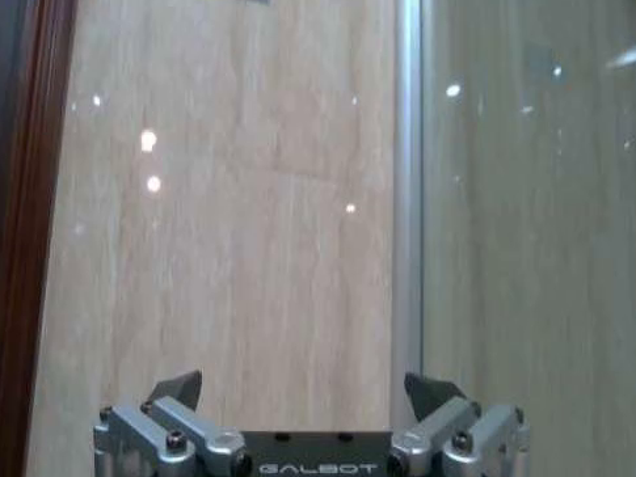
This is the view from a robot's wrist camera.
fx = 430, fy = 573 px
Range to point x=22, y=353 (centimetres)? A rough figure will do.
~48 centimetres.

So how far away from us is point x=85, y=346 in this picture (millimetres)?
~528 millimetres.

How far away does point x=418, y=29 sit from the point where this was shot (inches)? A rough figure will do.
~29 inches.

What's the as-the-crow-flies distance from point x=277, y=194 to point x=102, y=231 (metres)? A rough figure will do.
~0.25 metres.

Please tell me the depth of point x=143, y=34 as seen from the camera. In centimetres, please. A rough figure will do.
~61 centimetres.

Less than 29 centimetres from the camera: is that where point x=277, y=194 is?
No.

